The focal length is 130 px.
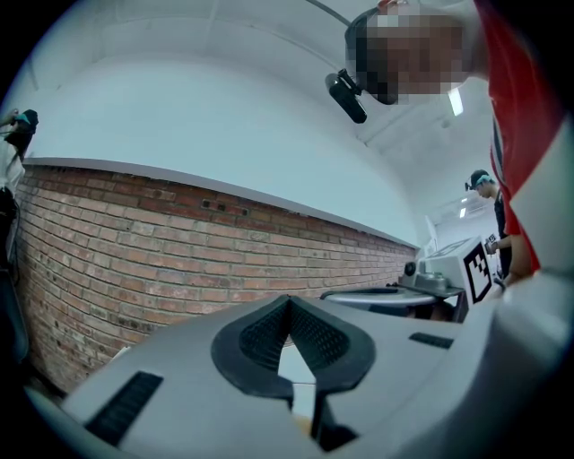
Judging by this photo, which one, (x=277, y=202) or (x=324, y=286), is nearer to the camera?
(x=277, y=202)

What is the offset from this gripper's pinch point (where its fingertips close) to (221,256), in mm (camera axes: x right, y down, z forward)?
(-310, 74, 475)

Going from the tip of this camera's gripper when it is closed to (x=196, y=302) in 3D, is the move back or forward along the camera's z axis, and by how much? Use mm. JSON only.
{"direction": "forward", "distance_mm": 365}

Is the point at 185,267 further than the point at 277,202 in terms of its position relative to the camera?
No

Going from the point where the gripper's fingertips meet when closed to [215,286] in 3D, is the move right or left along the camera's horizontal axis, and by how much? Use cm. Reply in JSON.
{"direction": "left", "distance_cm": 32.6}

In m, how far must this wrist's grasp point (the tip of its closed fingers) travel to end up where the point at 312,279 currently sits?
0.74

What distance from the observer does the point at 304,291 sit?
0.74m

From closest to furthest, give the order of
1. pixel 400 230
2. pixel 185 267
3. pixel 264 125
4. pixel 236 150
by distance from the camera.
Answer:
pixel 185 267 → pixel 236 150 → pixel 264 125 → pixel 400 230

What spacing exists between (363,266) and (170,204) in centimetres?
142.1

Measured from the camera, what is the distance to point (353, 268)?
1006 millimetres

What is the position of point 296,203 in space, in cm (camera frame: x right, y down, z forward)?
(4.9, -14.3, 71.9)

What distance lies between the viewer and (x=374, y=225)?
43.50 inches

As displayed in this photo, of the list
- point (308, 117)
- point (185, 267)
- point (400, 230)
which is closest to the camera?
point (185, 267)

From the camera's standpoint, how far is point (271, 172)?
684 mm

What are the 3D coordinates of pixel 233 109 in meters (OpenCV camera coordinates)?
(-0.353, -0.789, 0.683)

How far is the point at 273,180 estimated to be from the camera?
675mm

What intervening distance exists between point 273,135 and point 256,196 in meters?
0.47

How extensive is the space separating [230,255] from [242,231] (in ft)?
0.43

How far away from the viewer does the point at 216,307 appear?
0.51m

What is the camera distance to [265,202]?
0.71m

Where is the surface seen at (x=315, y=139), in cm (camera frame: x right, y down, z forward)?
(23.9, -77.4, 102.1)

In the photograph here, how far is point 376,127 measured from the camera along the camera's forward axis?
1.48 metres

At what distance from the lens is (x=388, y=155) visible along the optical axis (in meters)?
2.17

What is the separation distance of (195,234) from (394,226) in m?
1.90

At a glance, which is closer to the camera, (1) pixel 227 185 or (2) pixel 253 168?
(1) pixel 227 185

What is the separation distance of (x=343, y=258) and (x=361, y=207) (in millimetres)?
468

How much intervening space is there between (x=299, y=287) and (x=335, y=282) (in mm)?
307
